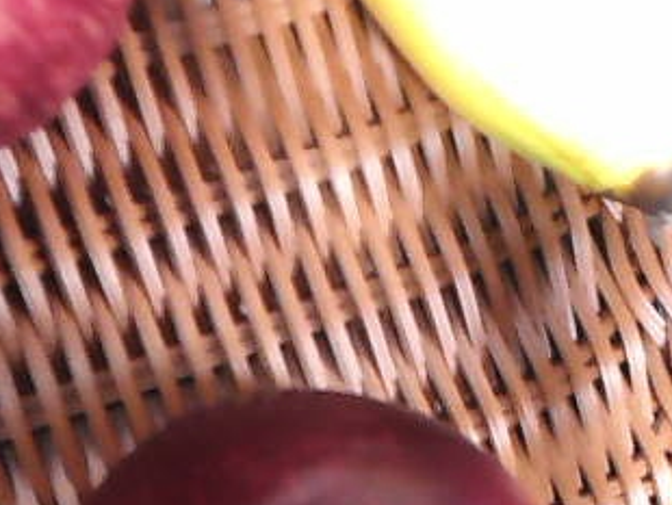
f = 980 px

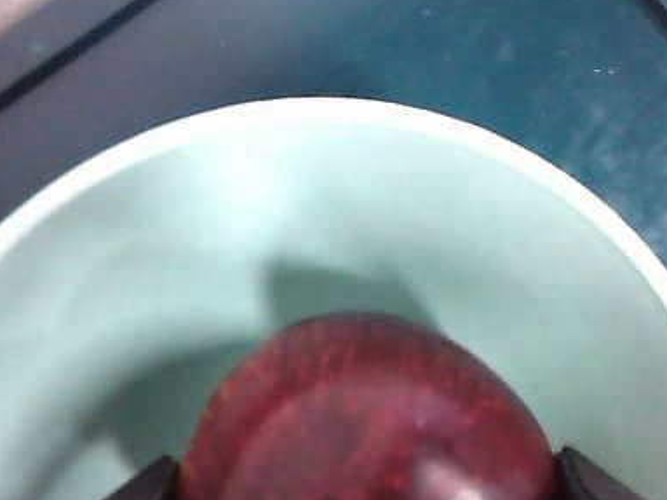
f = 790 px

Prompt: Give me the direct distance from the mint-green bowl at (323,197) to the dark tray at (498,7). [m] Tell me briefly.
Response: Around 0.079m.

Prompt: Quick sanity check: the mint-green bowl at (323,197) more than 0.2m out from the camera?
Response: No.

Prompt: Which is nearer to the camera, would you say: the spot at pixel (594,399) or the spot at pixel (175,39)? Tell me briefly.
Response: The spot at pixel (594,399).

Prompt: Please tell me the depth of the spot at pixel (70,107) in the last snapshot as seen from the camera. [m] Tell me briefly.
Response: Roughly 0.166m.

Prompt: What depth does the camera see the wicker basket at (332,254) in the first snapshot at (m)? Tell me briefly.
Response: Looks like 0.151m.

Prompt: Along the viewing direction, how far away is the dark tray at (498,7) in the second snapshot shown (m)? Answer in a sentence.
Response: The dark tray at (498,7) in the second snapshot shown sits about 0.188m away.

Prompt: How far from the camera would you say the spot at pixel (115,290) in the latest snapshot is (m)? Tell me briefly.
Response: Estimated at 0.138m.

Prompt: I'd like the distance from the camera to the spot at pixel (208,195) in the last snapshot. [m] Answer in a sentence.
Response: It's roughly 0.133m from the lens.

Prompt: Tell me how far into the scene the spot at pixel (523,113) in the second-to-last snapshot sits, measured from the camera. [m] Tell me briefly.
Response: 0.121m, roughly.

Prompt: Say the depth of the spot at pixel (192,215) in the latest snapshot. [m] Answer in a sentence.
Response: I'd estimate 0.135m.

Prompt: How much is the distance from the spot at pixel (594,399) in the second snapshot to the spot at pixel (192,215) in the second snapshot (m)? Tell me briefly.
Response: Around 0.077m.

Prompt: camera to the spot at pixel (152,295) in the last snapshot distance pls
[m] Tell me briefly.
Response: Somewhere near 0.146m.

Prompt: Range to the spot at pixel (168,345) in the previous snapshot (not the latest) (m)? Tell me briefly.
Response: 0.146m or so.

